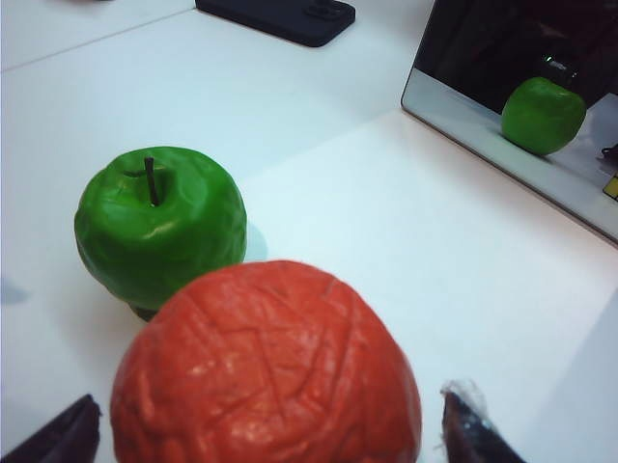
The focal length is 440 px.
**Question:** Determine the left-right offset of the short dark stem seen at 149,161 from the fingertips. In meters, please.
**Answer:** Something like 0.067 m left.

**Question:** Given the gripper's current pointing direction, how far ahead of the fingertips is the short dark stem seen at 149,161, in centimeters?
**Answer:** Something like 12.0 cm.

